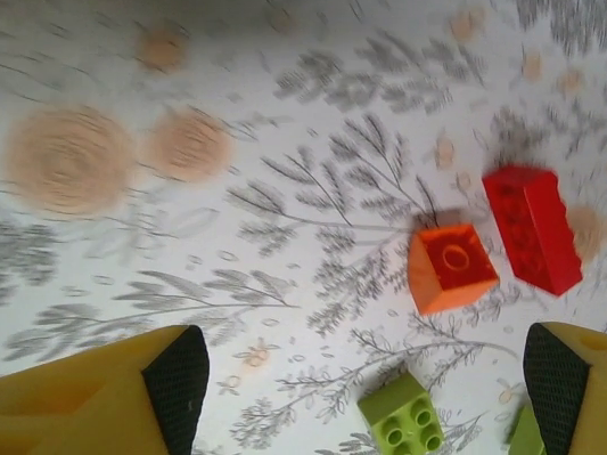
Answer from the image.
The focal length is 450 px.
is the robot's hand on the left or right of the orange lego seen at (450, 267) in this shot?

Left.

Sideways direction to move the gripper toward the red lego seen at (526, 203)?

Right.

